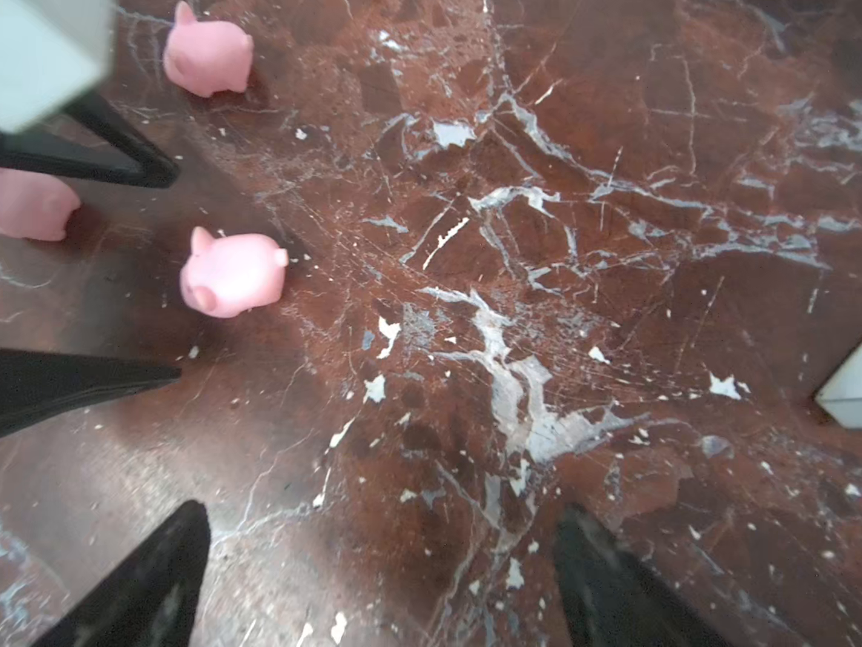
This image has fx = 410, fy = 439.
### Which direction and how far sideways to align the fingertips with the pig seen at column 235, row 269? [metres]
0.056 m to the left

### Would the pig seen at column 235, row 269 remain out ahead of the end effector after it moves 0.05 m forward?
yes

